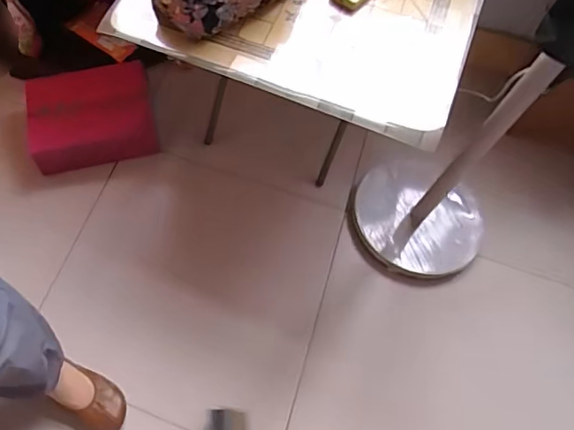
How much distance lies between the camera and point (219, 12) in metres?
0.82

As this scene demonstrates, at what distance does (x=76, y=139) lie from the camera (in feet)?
3.81

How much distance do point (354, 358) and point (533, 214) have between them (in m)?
0.64

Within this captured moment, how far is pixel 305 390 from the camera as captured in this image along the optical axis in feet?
3.71

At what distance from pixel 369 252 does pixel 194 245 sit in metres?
0.42

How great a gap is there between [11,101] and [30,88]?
9.1cm

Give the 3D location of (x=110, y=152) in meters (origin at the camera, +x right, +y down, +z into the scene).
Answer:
(-0.449, -0.159, 1.233)

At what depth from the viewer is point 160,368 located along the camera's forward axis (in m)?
1.14

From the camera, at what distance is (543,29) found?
0.82 metres

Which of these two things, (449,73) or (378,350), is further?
(378,350)

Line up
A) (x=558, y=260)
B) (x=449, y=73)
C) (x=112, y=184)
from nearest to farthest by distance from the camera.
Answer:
(x=449, y=73), (x=112, y=184), (x=558, y=260)

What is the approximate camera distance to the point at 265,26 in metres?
0.89

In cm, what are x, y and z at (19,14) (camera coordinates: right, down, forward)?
(-66.2, -49.8, 114.1)

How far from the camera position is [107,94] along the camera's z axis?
1180 mm

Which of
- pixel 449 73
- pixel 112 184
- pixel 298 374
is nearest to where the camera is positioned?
pixel 449 73

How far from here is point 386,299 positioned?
1.22 metres

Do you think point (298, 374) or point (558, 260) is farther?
point (558, 260)

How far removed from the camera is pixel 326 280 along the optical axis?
123.9 centimetres

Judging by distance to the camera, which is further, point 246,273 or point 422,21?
point 246,273

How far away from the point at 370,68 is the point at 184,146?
1.872ft

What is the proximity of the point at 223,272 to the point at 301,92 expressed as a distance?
545 millimetres

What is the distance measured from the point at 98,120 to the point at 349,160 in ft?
2.07

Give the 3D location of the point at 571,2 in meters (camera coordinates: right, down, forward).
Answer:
(0.388, -0.300, 0.768)
